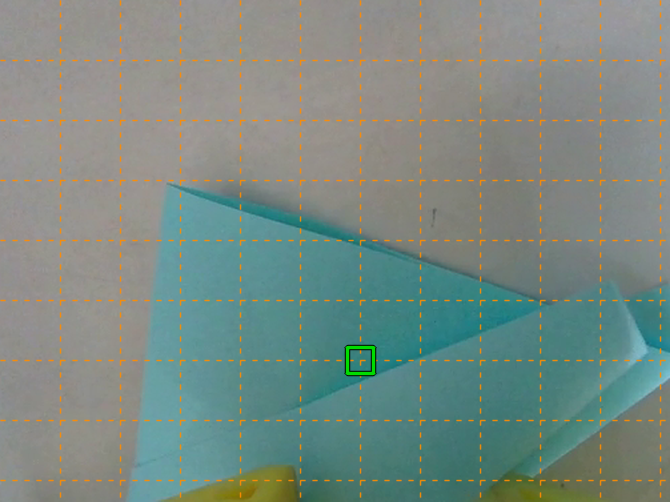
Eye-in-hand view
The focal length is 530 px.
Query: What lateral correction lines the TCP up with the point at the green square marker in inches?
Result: Left: 0.2 inches
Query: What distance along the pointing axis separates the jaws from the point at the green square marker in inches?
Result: Approx. 0.4 inches
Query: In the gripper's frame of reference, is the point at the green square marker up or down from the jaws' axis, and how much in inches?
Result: Up: 0.9 inches
